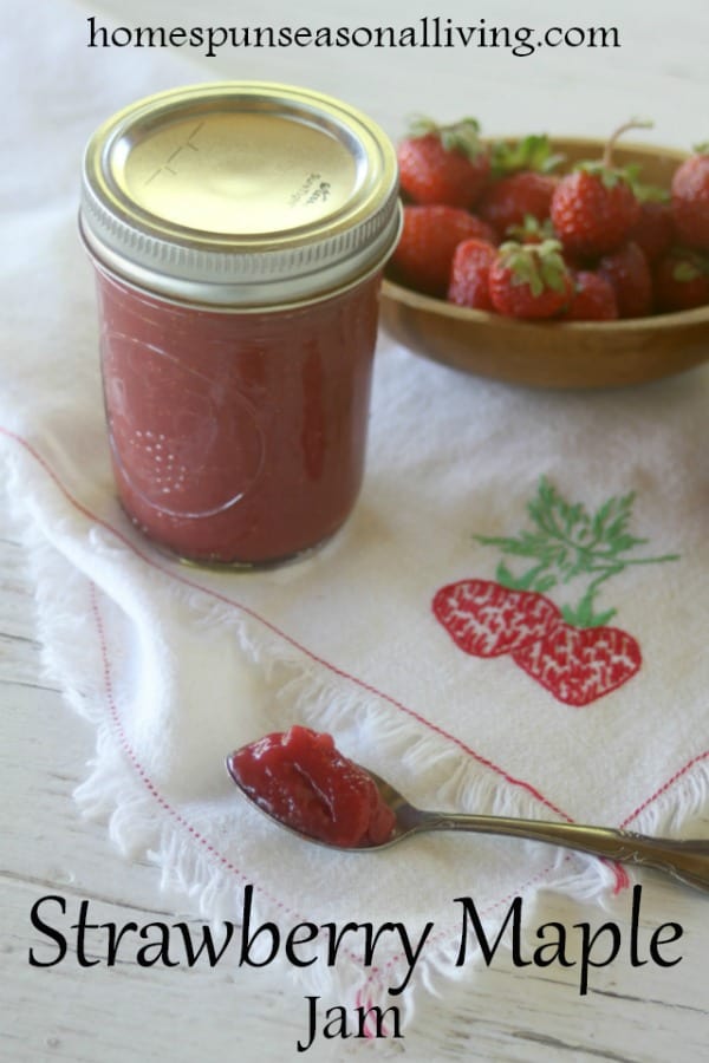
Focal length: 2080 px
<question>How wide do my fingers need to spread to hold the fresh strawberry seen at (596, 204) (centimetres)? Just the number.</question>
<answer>2.3</answer>
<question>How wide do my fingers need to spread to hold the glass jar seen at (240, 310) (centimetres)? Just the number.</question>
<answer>6.6</answer>
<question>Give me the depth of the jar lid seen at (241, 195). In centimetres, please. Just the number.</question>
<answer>48.7</answer>
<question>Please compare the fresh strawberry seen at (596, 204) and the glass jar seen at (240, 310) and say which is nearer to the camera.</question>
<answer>glass jar</answer>
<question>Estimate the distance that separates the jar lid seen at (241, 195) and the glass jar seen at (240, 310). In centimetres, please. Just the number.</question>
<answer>3.3</answer>
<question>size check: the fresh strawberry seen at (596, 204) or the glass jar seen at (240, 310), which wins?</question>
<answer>glass jar</answer>
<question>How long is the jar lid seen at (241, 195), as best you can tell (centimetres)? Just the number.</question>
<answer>7.4</answer>
